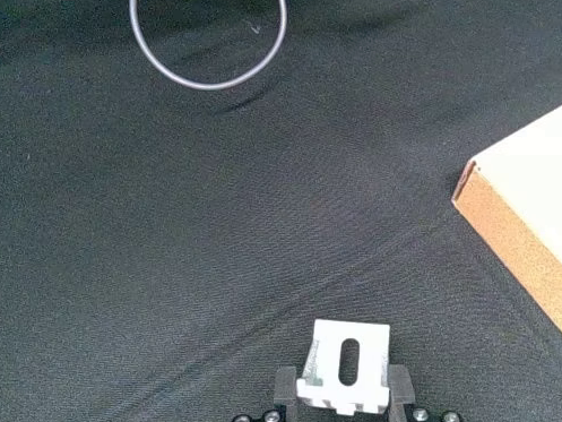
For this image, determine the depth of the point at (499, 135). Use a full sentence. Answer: Measured from the camera, the point at (499, 135) is 25.9 centimetres away.
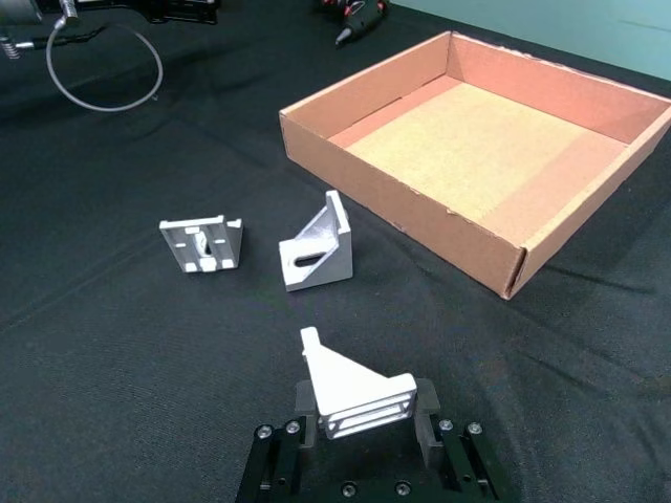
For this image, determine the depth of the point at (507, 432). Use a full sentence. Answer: Measured from the camera, the point at (507, 432) is 18.1 centimetres away.
